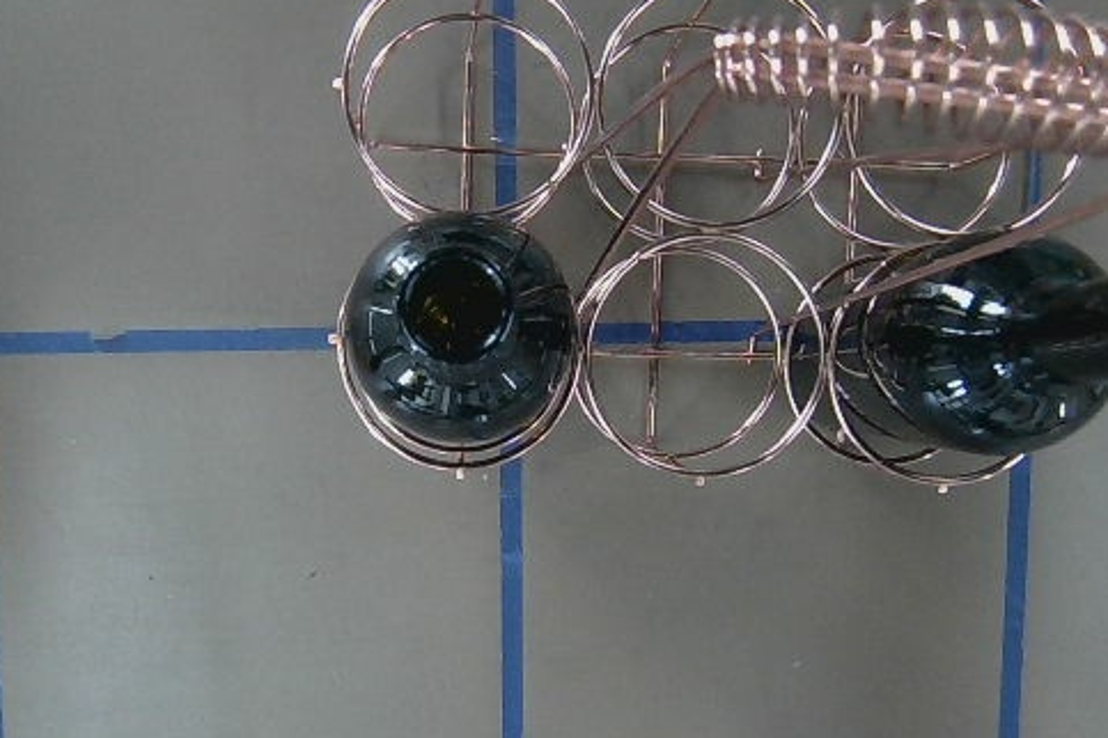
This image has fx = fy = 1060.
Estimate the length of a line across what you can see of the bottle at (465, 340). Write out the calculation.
Actual span: about 7.4 cm
Opposite edges: (338, 340), (576, 340)
Apparent span = 576 - 338 = 238 px
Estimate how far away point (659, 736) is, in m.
0.504
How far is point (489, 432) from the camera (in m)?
0.331
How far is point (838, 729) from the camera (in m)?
0.506
